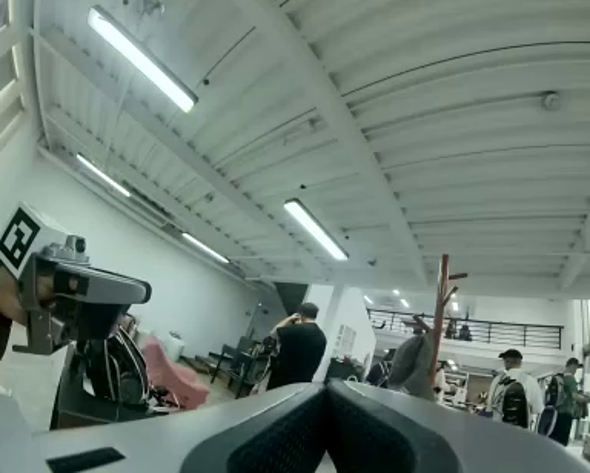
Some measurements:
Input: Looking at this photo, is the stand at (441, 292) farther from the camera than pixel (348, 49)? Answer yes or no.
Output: No
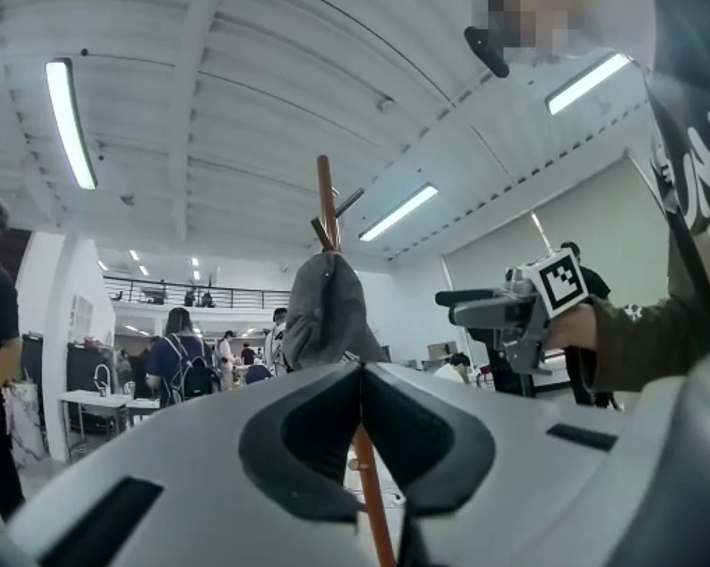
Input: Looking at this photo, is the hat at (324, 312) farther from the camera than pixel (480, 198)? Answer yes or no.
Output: No
